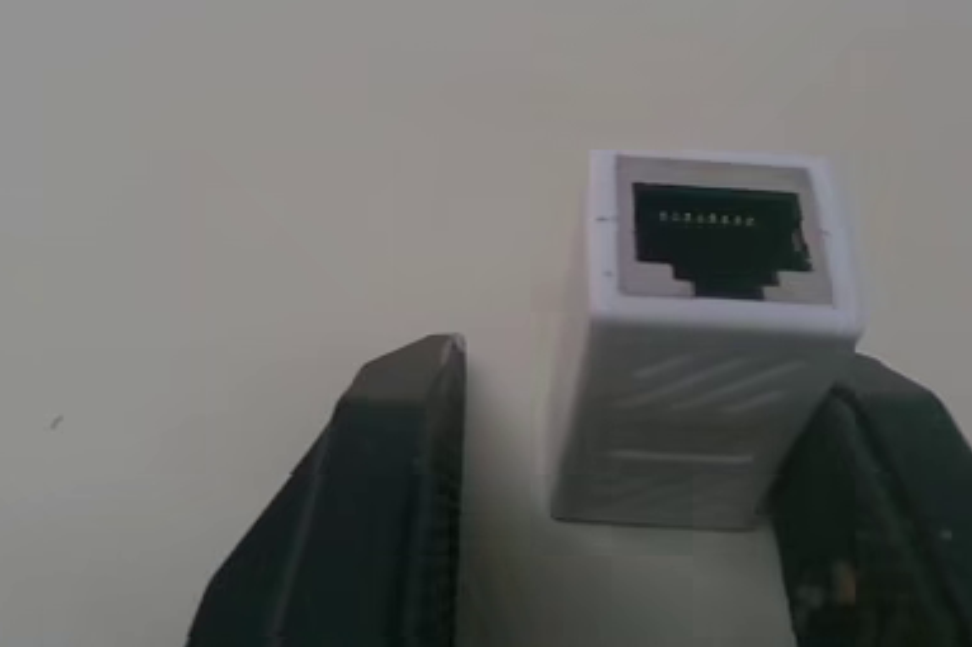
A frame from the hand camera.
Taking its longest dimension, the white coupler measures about 3.4 cm.
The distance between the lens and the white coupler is 7.2 cm.
